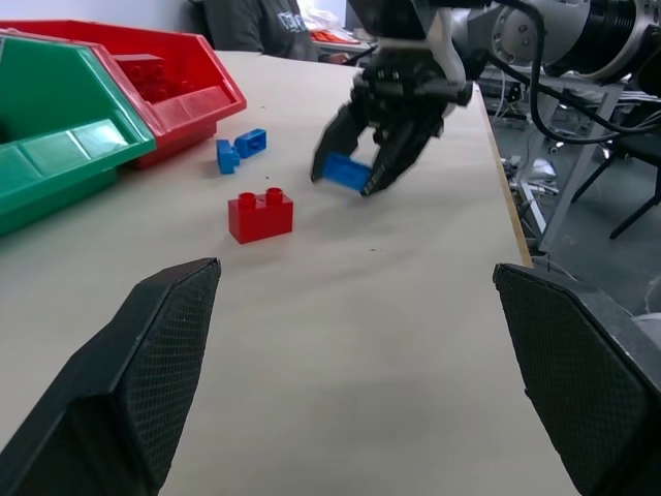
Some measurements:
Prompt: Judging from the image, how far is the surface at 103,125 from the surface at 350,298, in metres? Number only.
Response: 0.177

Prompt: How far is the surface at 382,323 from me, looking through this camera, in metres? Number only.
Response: 0.174

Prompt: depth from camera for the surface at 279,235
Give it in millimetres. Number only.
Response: 232

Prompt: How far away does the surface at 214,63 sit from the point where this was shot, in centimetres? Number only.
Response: 35.0

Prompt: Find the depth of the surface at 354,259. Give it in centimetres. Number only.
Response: 21.6

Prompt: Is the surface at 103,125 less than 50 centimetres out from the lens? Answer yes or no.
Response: Yes.

